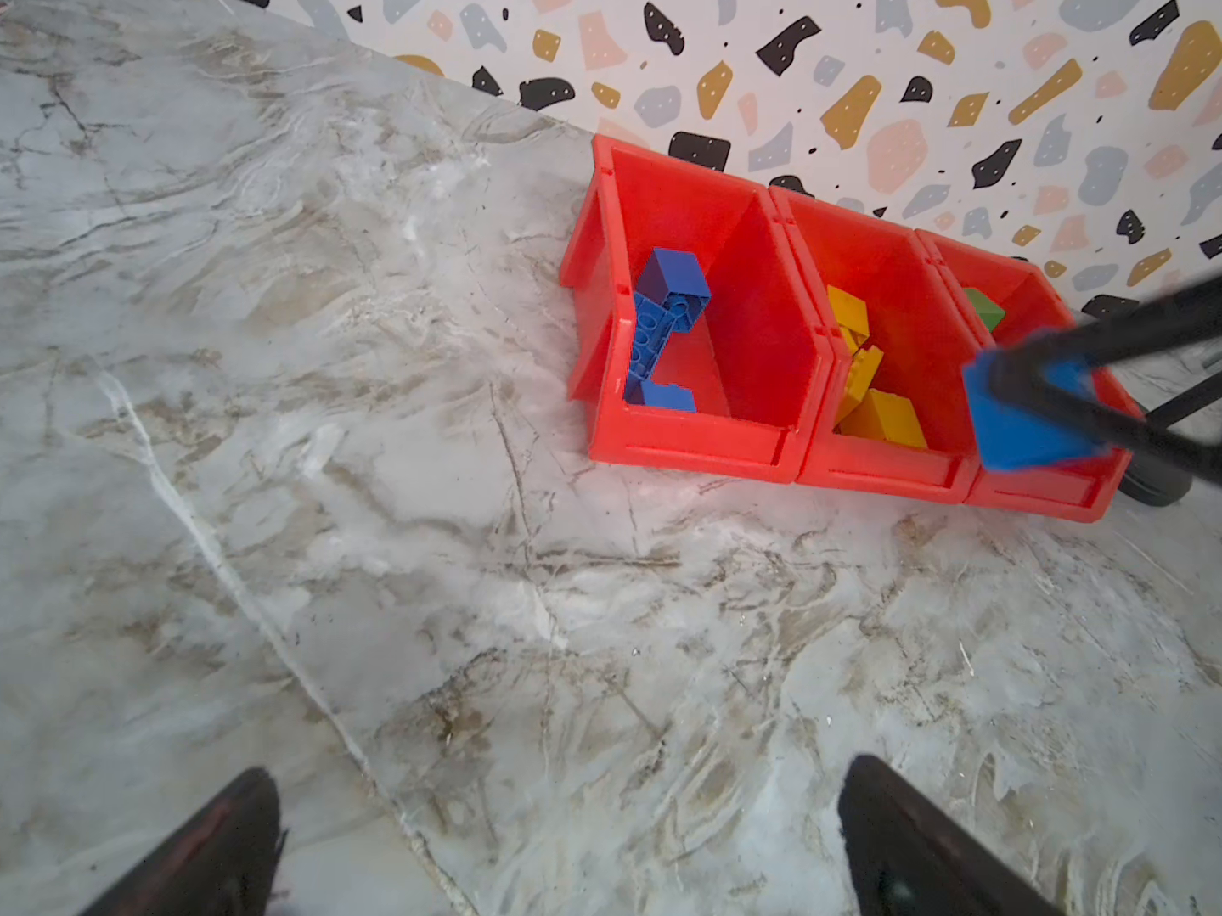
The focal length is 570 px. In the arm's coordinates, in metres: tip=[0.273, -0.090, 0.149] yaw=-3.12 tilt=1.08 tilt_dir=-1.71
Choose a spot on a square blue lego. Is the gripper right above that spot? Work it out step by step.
Square blue lego: at (1018, 439)
Going straight down, the gripper lands at: (433, 853)
Gap right in the image: about 0.188 m
Gap up in the image: about 0.121 m
Image right, in the arm's axes = (cos(yaw), sin(yaw)) = (cos(-3.12), sin(-3.12)) = (-1.000, -0.022)
Image up, in the arm's axes = (-sin(yaw), cos(yaw)) = (0.022, -1.000)
Move = gap right * image right + gap up * image up = 0.188 * (-1.000, -0.022) + 0.121 * (0.022, -1.000) = (-0.185, -0.125) m
Target = tip + move = (0.273, -0.090) + (-0.185, -0.125) = (0.088, -0.215) m
Distance to move = sqrt((-0.185)^2 + (-0.125)^2) = 0.223 m
Lined up (within 0.02 m)? 0.223 >= 0.02, so no
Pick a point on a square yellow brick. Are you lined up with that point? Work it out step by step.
Square yellow brick: at (870, 361)
Going straight down, the gripper lands at: (433, 853)
Gap right in the image: about 0.255 m
Gap up in the image: about 0.263 m
Image right, in the arm's axes = (cos(yaw), sin(yaw)) = (cos(-3.12), sin(-3.12)) = (-1.000, -0.022)
Image up, in the arm's axes = (-sin(yaw), cos(yaw)) = (0.022, -1.000)
Move = gap right * image right + gap up * image up = 0.255 * (-1.000, -0.022) + 0.263 * (0.022, -1.000) = (-0.249, -0.269) m
Target = tip + move = (0.273, -0.090) + (-0.249, -0.269) = (0.024, -0.359) m
Distance to move = sqrt((-0.249)^2 + (-0.269)^2) = 0.367 m
Lined up (within 0.02 m)? 0.367 >= 0.02, so no
